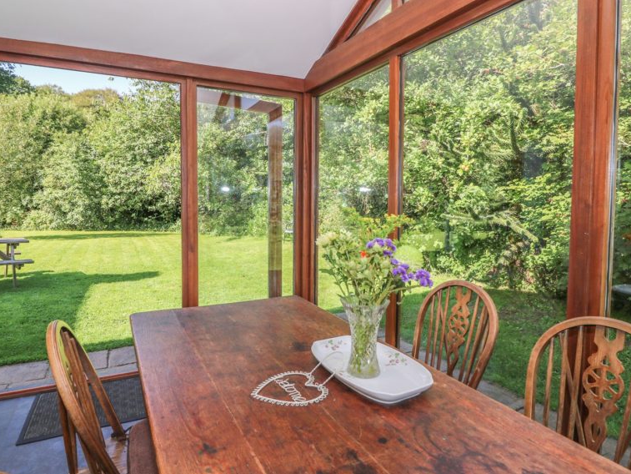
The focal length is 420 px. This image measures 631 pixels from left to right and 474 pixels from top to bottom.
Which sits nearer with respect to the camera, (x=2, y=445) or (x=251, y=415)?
(x=251, y=415)

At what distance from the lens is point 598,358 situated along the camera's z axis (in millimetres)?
1192

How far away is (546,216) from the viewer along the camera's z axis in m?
1.73

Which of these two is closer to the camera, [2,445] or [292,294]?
[2,445]

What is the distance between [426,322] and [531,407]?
107 centimetres

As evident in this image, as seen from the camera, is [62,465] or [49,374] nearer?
[62,465]

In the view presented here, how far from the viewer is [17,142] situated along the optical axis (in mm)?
2965

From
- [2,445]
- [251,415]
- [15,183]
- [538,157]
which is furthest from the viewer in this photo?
[15,183]

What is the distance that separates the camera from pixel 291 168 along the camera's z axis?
3.52 meters

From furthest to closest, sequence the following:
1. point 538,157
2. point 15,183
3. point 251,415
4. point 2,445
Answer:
point 15,183 > point 2,445 > point 538,157 > point 251,415

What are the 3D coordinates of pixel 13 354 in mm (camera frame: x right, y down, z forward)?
(-2287, 887, 3168)

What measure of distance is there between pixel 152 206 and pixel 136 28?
1276 millimetres

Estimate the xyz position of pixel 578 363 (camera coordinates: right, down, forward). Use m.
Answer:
(0.77, 0.37, 1.25)

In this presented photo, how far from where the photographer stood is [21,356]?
318cm

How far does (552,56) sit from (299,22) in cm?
180

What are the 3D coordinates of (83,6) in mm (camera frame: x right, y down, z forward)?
(-1350, -1342, 2439)

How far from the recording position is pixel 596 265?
152cm

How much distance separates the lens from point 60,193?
123 inches

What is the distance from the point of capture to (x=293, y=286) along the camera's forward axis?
3.59 m

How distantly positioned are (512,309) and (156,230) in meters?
2.63

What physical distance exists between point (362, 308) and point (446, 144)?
1.31m

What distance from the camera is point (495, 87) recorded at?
6.26 feet

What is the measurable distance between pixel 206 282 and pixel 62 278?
1.21 m
